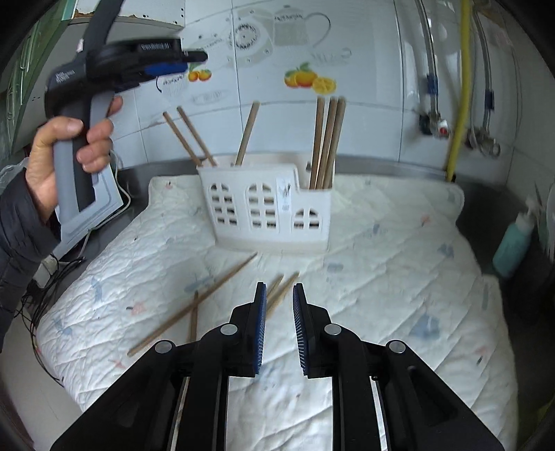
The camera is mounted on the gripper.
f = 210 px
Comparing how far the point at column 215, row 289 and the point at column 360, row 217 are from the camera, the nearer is the point at column 215, row 289.
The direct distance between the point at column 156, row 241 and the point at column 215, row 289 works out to 19.9 centimeters.
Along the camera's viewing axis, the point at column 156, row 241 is 38.4 centimeters out.
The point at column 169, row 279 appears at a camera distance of 30.0 centimeters.
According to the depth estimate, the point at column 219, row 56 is 32.2 centimeters from the camera.
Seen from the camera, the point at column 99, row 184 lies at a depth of 44.7 centimeters.
